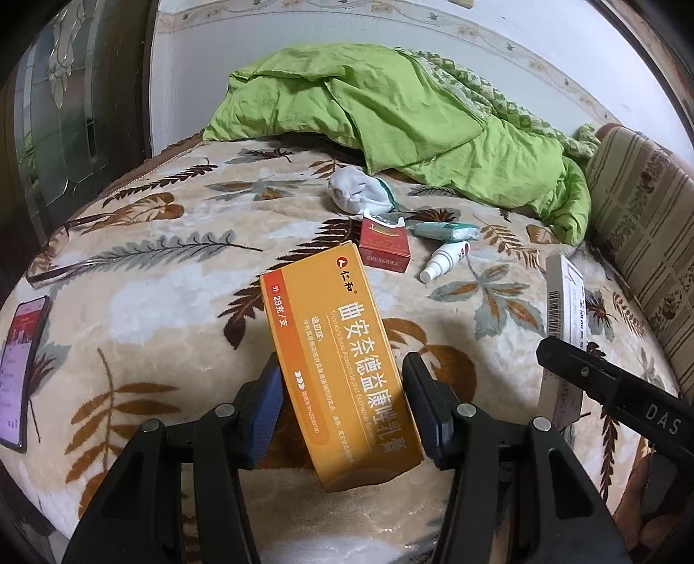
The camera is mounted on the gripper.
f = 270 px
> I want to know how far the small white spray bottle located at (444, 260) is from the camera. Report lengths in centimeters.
28.3 centimeters from the camera.
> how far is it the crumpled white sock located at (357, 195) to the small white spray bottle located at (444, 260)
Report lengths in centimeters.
approx 14.4 centimeters
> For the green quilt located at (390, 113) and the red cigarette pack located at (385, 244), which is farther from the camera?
That would be the green quilt.
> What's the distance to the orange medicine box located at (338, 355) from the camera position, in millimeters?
I'd estimate 102 millimeters.
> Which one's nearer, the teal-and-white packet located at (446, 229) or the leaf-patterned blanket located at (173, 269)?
The closer one is the leaf-patterned blanket.
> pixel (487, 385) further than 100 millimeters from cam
Yes.
